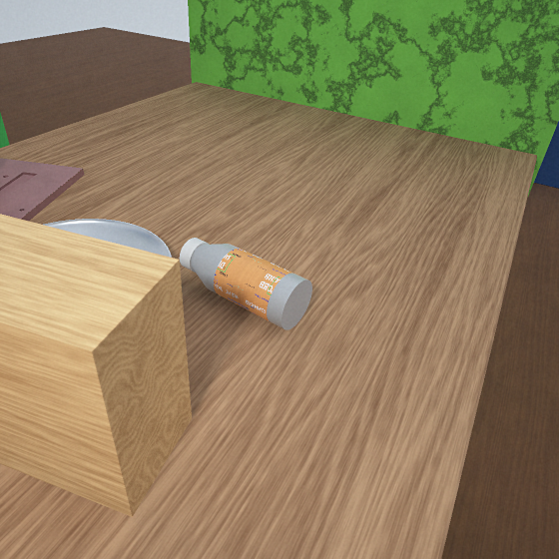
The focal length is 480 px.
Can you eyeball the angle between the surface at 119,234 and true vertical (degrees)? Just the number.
70
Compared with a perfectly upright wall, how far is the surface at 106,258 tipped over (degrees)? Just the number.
90
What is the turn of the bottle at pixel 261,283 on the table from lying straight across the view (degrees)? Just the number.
36
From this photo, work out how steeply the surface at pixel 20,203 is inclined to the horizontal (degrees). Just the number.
0
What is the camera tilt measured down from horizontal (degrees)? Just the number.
36
